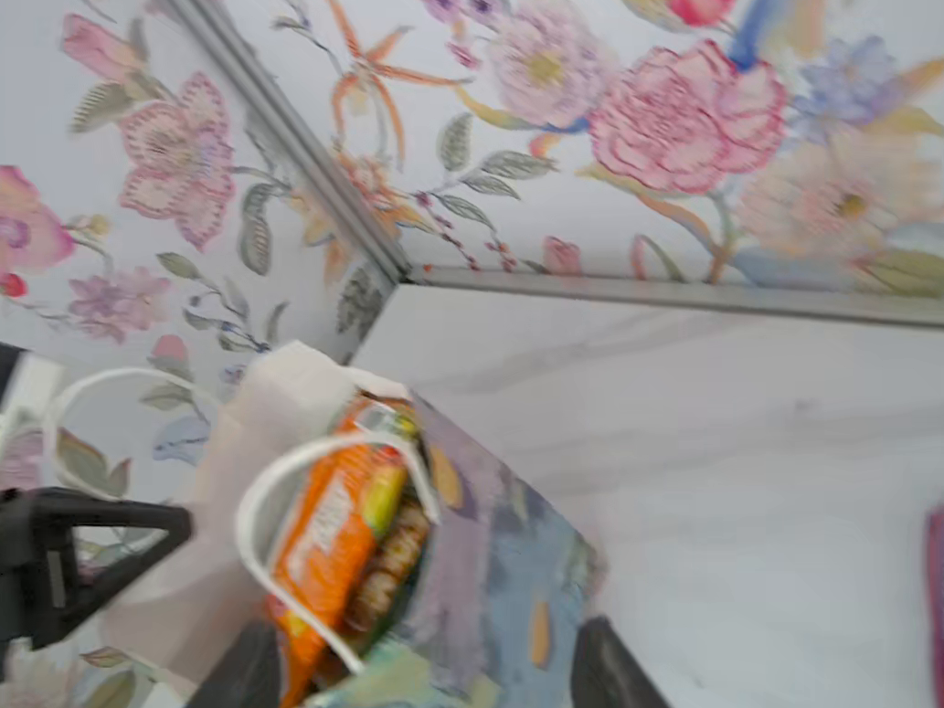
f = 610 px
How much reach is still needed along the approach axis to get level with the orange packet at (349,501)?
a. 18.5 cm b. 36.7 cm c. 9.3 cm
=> a
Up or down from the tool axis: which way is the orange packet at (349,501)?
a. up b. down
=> b
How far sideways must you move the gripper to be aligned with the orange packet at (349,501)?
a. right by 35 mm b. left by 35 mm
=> b
